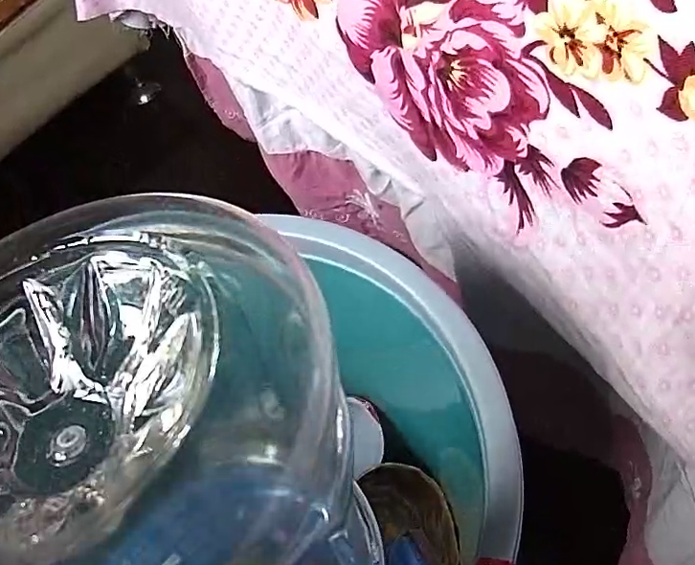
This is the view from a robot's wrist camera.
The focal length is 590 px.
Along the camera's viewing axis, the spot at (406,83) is 0.266 m out.
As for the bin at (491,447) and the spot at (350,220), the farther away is the spot at (350,220).
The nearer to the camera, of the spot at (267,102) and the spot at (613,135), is the spot at (613,135).
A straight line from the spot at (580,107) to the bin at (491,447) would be 0.118 m long.
